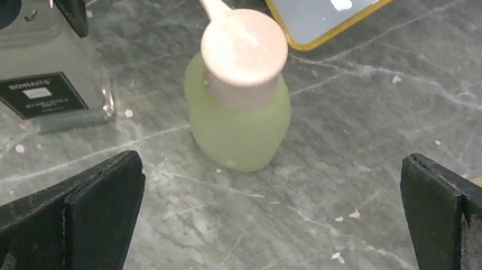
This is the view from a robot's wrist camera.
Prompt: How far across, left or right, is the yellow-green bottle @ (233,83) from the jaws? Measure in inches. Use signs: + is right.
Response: -1.1

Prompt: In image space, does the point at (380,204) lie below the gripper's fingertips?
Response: yes

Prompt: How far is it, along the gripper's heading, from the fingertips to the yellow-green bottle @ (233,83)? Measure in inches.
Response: 3.1

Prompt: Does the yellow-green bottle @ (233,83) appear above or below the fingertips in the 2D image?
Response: above

